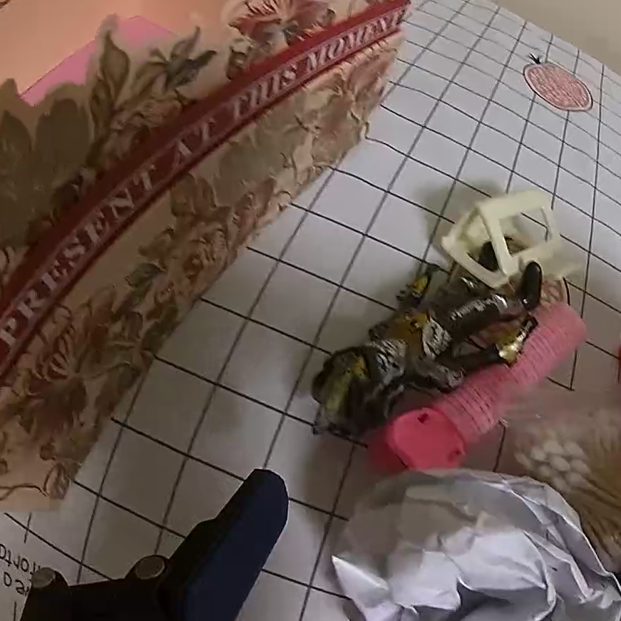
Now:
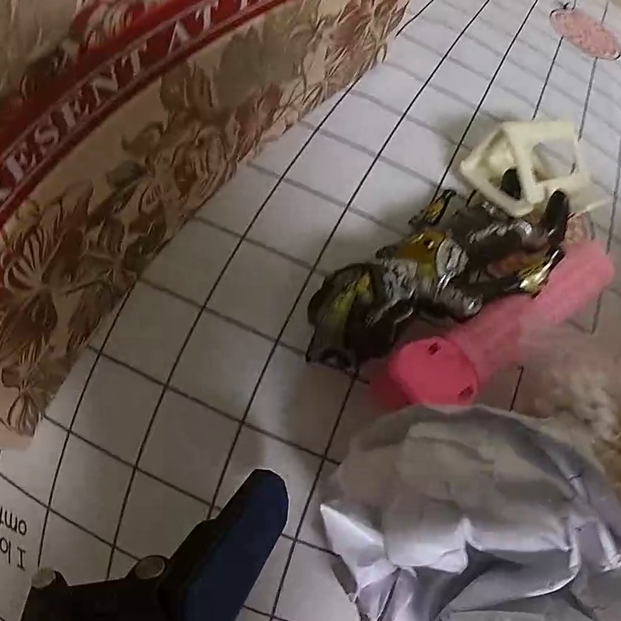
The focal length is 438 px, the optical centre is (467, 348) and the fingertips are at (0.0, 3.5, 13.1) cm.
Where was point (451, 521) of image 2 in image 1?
[445, 566]
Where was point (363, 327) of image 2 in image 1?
[361, 403]
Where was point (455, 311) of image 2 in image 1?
[441, 384]
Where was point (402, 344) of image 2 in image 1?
[396, 415]
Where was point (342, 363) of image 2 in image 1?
[345, 433]
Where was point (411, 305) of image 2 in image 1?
[402, 381]
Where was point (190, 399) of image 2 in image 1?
[209, 466]
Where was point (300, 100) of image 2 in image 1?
[291, 185]
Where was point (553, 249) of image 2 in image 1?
[527, 318]
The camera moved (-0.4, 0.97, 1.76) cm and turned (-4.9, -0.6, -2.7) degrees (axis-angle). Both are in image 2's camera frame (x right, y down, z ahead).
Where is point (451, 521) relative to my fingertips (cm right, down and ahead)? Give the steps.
In image 1: (445, 566)
Lens distortion: too large to triangulate
Depth ~ 8.8 cm
Right of the camera ~ -0.3 cm
Down from the camera ~ 3.7 cm
Offset = (right, down, depth) - fingertips = (-0.3, 3.7, 8.8) - (0.0, 3.5, 13.1) = (-0.3, 0.2, -4.3) cm
If I closed now, would that point be between the fingertips? maybe
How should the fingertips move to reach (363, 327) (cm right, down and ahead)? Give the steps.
In image 1: (361, 403)
Lens distortion: too large to triangulate
Depth ~ 11.7 cm
Right of the camera = (x - centre x) * depth / focal length = (363 - 467) * 11.7 / 438 = -2.8 cm
Down from the camera = (y - centre y) * depth / focal length = (327 - 348) * 11.7 / 438 = -0.6 cm
Offset = (right, down, depth) - fingertips = (-2.8, -0.6, 11.7) - (0.0, 3.5, 13.1) = (-2.8, -4.1, -1.4) cm
If I closed now, would that point be between the fingertips? no
